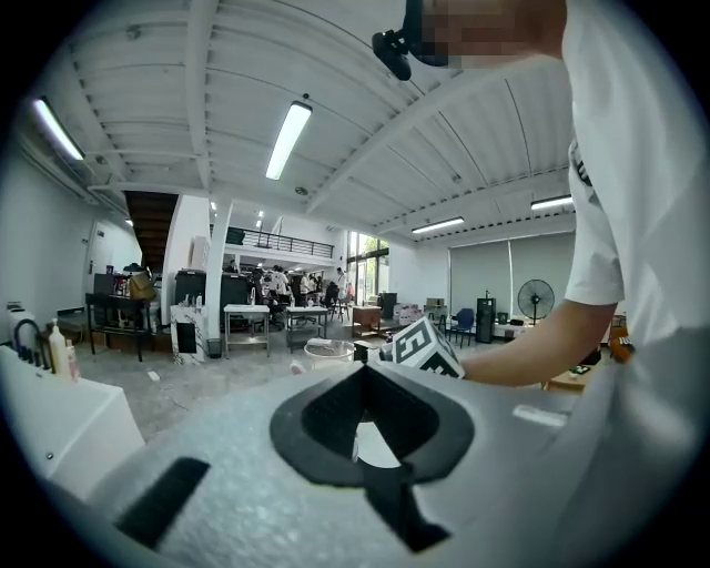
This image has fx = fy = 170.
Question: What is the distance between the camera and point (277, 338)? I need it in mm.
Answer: 3279mm

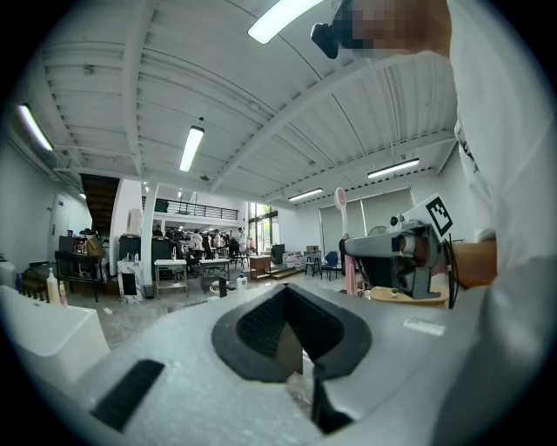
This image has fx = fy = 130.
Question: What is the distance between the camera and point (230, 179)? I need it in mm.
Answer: 3383mm

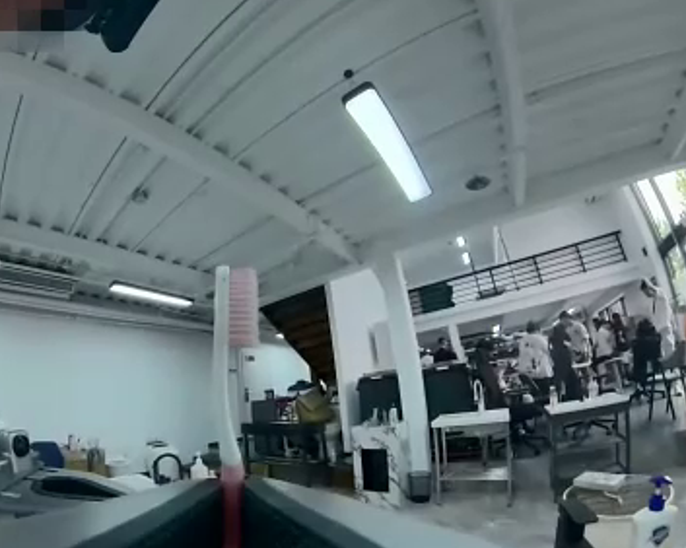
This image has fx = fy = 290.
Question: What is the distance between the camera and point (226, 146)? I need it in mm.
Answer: 1983mm

